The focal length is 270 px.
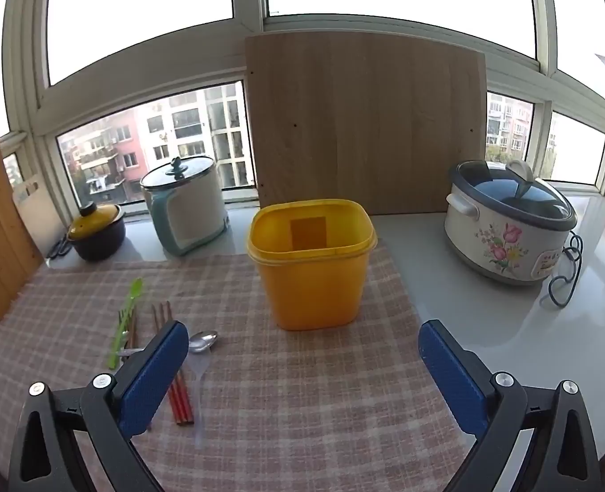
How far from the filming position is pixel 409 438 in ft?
0.728

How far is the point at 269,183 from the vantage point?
566 millimetres

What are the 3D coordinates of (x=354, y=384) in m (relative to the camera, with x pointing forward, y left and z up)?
(0.288, -0.060, -0.163)

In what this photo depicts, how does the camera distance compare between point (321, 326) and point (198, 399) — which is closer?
point (198, 399)

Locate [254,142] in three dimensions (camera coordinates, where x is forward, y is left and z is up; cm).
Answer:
(52.8, 9.8, 21.1)

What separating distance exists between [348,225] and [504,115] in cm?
71.8

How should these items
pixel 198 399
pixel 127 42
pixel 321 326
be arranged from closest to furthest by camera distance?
pixel 198 399 → pixel 321 326 → pixel 127 42

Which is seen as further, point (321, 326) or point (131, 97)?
point (131, 97)

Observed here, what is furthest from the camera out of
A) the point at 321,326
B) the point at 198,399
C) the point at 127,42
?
the point at 127,42

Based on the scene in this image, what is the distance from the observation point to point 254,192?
27.44 inches

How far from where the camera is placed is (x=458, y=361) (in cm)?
7.7

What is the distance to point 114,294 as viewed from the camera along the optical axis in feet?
1.398

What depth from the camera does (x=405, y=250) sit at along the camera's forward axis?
1.623 ft

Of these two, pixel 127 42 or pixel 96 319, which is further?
pixel 127 42

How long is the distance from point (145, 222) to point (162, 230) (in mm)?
267

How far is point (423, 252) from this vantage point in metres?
0.483

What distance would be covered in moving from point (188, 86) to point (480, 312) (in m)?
0.733

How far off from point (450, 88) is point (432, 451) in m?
0.652

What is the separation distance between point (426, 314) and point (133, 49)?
2.631 ft

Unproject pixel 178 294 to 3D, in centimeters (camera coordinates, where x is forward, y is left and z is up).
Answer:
(42.7, 21.1, -8.3)

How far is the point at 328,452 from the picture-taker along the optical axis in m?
0.222

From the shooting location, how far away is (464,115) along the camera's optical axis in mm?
494

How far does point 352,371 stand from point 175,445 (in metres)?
0.231
